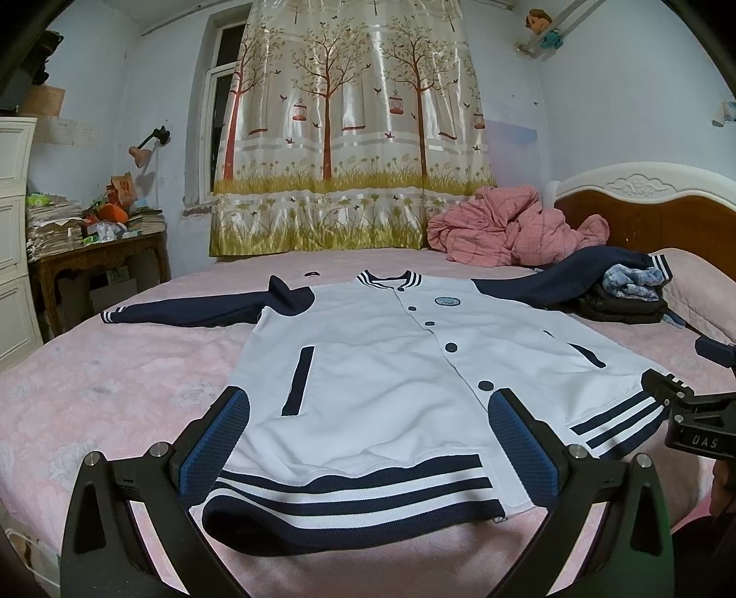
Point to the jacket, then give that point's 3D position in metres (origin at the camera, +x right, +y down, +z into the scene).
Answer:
(396, 368), at (0.036, 0.074, 0.335)

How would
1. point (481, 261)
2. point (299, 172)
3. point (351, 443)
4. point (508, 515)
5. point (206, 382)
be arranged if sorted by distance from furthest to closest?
point (299, 172) → point (481, 261) → point (206, 382) → point (351, 443) → point (508, 515)

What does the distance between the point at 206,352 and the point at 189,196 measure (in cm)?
151.2

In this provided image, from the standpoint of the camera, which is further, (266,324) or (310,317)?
(310,317)

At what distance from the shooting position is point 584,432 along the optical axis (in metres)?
0.186

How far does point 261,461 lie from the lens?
18.3 centimetres

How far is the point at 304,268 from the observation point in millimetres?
1001

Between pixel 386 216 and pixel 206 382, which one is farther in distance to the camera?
pixel 386 216

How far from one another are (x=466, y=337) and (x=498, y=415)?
1.129ft

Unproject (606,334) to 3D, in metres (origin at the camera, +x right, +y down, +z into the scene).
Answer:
(0.464, 0.052, 0.400)

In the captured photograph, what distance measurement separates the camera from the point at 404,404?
0.835 feet

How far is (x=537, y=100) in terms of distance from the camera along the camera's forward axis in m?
1.243

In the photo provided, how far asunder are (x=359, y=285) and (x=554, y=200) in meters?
1.444

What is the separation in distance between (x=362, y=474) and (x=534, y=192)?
1351mm

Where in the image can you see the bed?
[115,391]

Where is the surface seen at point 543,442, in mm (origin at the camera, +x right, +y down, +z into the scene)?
(52, 40, 65)

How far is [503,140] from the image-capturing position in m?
1.342

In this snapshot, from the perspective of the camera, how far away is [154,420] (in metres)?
0.221

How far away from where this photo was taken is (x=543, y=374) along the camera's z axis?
300mm
